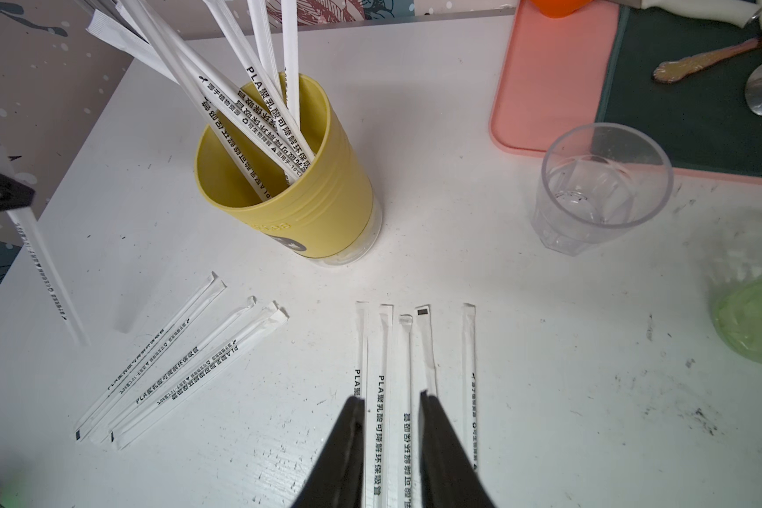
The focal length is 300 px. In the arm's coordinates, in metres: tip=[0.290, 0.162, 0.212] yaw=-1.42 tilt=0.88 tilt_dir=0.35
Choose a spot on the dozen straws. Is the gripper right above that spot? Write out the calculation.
Dozen straws: pixel (266, 98)
Spot straight below the gripper: (438, 385)
Gap right in the picture ~ -0.115 m
Gap up in the picture ~ 0.201 m
Picture right, in the arm's axes = (cos(yaw), sin(yaw)) = (cos(-1.42), sin(-1.42)) = (0.150, -0.989)
Picture up, in the arm's axes = (-sin(yaw), cos(yaw)) = (0.989, 0.150)
Move = gap right * picture right + gap up * picture up = -0.115 * (0.150, -0.989) + 0.201 * (0.989, 0.150) = (0.182, 0.144) m
Target = tip + move = (0.290, 0.162) + (0.182, 0.144) = (0.472, 0.306) m
Length of the move = sqrt(0.182**2 + 0.144**2) = 0.232 m
Lined up (within 0.02 m)? 0.232 >= 0.02, so no
